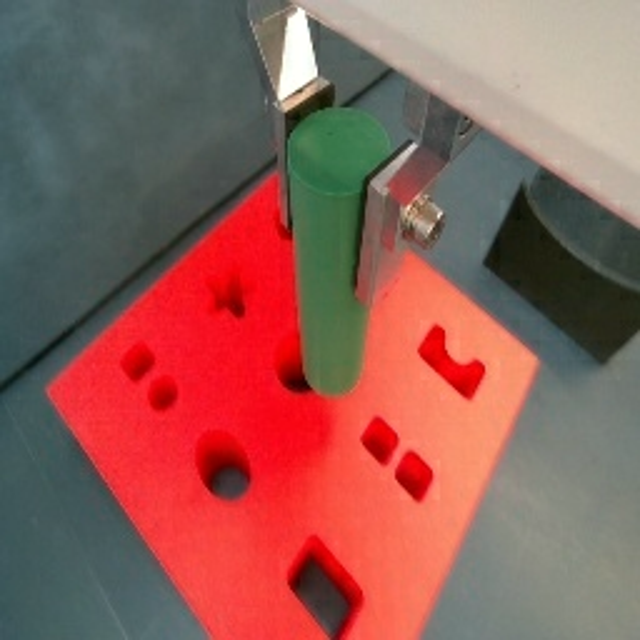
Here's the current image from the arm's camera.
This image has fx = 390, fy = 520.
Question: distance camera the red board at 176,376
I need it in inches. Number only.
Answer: 9.7

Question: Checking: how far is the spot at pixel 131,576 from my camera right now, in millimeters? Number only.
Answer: 243

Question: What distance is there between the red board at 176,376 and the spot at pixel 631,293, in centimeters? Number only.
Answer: 32.8

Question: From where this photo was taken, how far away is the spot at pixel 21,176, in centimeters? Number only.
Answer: 28.3

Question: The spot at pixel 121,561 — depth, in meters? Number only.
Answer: 0.246

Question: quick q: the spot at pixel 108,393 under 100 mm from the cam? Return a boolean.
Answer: False

